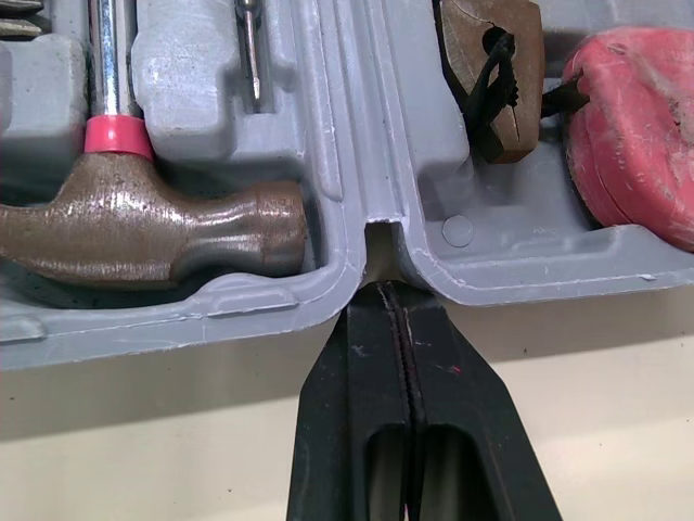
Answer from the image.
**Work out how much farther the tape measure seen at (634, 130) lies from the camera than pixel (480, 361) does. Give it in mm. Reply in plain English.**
Along the optical axis, the tape measure seen at (634, 130) is offset behind pixel (480, 361) by 24 mm.

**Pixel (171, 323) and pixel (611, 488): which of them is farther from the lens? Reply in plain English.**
Comparing pixel (611, 488) and pixel (171, 323), the more distant object is pixel (611, 488).

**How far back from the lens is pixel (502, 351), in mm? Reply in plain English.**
Seen from the camera, pixel (502, 351) lies at a depth of 99 mm.

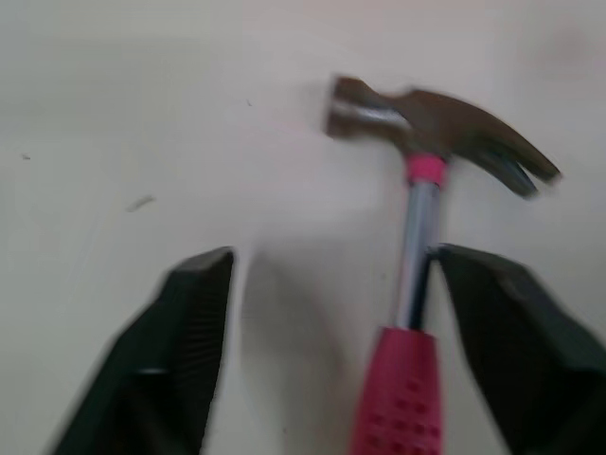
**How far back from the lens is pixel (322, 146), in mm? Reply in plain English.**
Seen from the camera, pixel (322, 146) lies at a depth of 120 mm.

